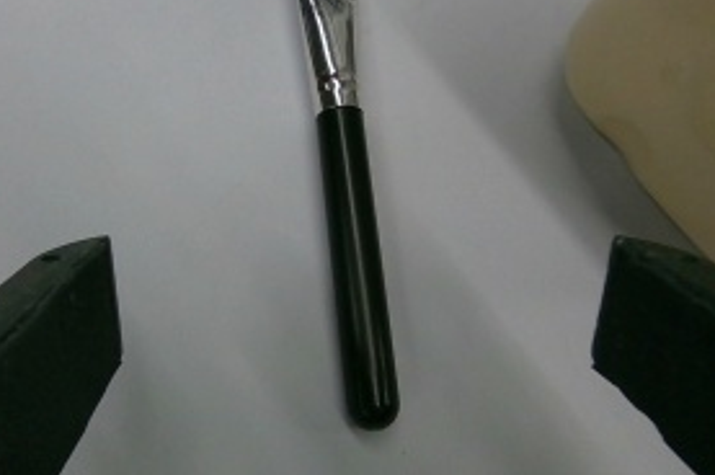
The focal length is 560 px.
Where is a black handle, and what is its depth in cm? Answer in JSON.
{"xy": [347, 179], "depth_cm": 13.3}
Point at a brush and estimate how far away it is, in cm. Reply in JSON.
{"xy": [339, 117], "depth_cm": 13.7}
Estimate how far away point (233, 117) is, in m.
0.145
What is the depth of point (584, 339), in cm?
13.4
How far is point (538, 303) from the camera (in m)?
0.136
